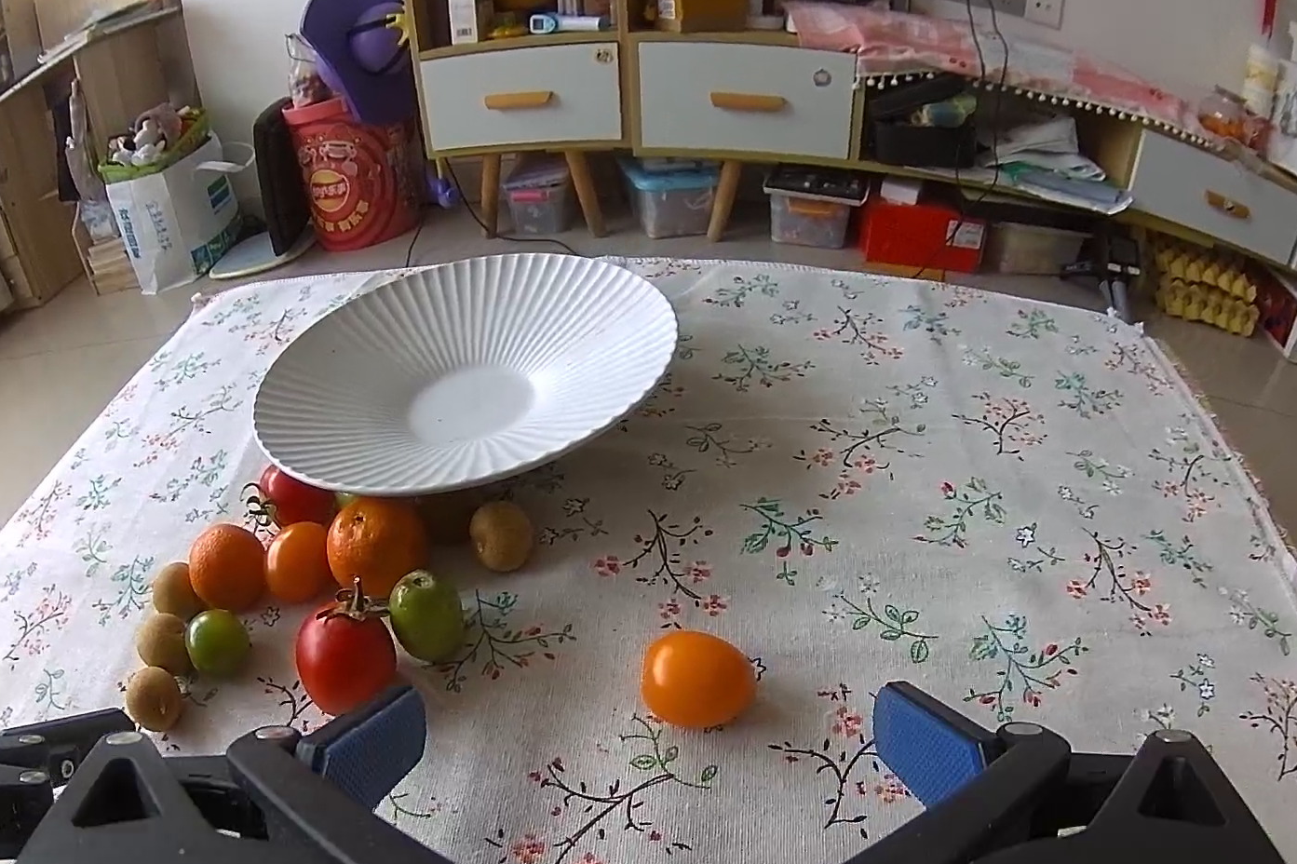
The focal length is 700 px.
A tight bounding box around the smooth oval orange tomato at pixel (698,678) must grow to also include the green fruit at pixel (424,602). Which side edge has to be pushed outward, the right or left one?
left

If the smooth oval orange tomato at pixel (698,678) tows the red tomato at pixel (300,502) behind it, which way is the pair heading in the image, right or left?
right

